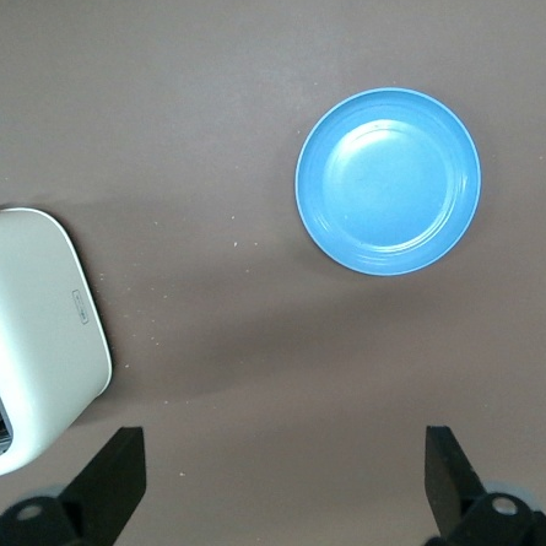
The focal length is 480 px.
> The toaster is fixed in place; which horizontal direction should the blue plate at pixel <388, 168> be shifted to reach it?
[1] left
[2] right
1
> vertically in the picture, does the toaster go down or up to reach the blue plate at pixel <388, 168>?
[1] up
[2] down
1
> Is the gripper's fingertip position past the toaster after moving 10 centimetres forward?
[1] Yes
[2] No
2
